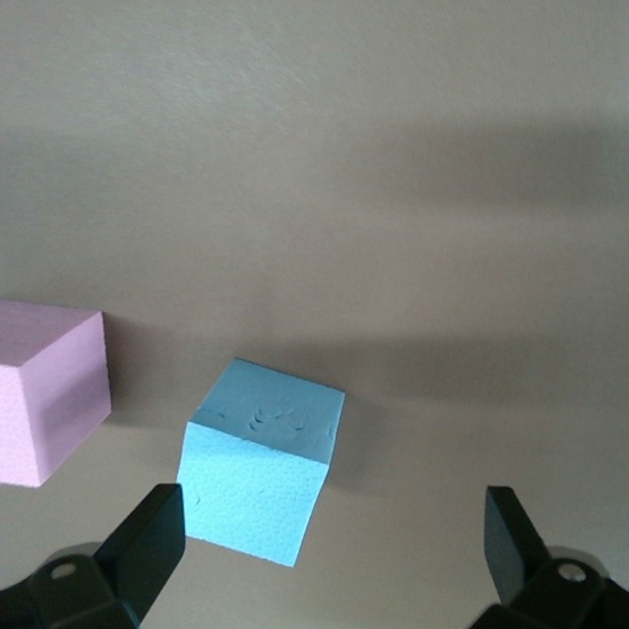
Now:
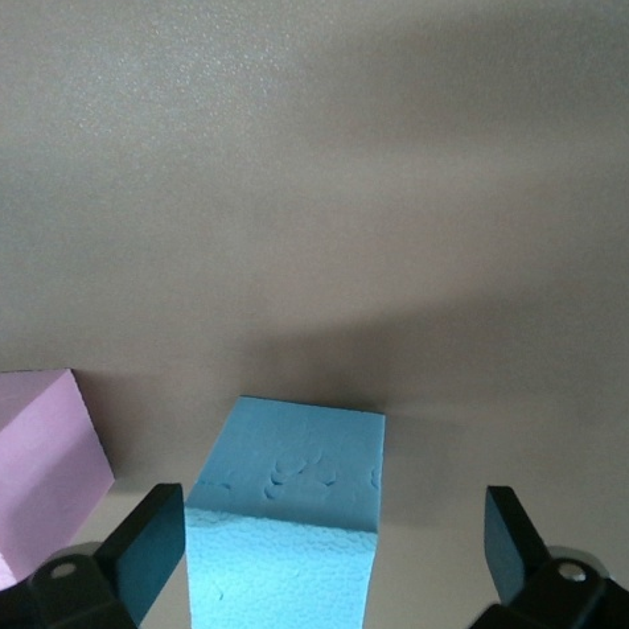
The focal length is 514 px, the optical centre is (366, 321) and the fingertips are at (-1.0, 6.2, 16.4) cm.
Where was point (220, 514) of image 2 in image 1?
[215, 432]
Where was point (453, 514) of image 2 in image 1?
[385, 485]
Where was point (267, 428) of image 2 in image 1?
[254, 383]
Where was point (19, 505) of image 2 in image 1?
[51, 405]
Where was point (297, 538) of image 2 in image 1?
[269, 460]
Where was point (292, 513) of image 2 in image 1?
[268, 441]
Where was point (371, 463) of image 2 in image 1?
[330, 421]
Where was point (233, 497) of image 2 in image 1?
[225, 423]
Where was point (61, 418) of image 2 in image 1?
[88, 348]
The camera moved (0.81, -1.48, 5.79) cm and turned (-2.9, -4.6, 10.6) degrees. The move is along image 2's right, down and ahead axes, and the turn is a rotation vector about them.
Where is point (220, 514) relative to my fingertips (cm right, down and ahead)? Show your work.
Match in image 1: (215, 432)
Lens distortion: small
With the camera's turn undone = (215, 432) rotated by (2.9, 4.6, -10.6) degrees = (280, 425)
Shift in y = 425 − 514 = -89 px
Pixels from centre = 425 − 321 = 104 px
Depth = (focal length × move down − pixels from centre × move ahead) ÷ shift = (514 × (-1.48) − 104 × 5.79) ÷ (-89) = (-760.72 − 602.16) ÷ (-89) = -1362.88 ÷ (-89) = 15.3 cm
Right of the camera = (x − centre x) × depth ÷ focal length = (220 − 366) × 15.3 ÷ 514 = -4.3 cm
Down from the camera = (y − centre y) × depth ÷ focal length = (514 − 321) × 15.3 ÷ 514 = 5.7 cm
From the fingertips = (right, down, depth) − fingertips = (-4.3, 5.7, 15.3) − (-1.0, 6.2, 16.4) = (-3.3, -0.5, -1.1) cm
Would closing now pinch that exact spot? maybe
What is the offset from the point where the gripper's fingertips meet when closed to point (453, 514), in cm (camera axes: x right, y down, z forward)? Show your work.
Match in image 1: (385, 485)
Lens distortion: small
With the camera's turn undone = (385, 485) rotated by (2.9, 4.6, -10.6) degrees = (453, 448)
Shift in y = 448 − 514 = -66 px
Pixels from centre = 448 − 321 = 127 px
Depth = (focal length × move down − pixels from centre × move ahead) ÷ shift = (514 × (-1.48) − 127 × 5.79) ÷ (-66) = (-760.72 − 735.33) ÷ (-66) = -1496.05 ÷ (-66) = 22.7 cm
Right of the camera = (x − centre x) × depth ÷ focal length = (453 − 366) × 22.7 ÷ 514 = 3.8 cm
Down from the camera = (y − centre y) × depth ÷ focal length = (514 − 321) × 22.7 ÷ 514 = 8.5 cm
From the fingertips = (right, down, depth) − fingertips = (3.8, 8.5, 22.7) − (-1.0, 6.2, 16.4) = (4.8, 2.3, 6.3) cm
Would closing now pinch that exact spot? no
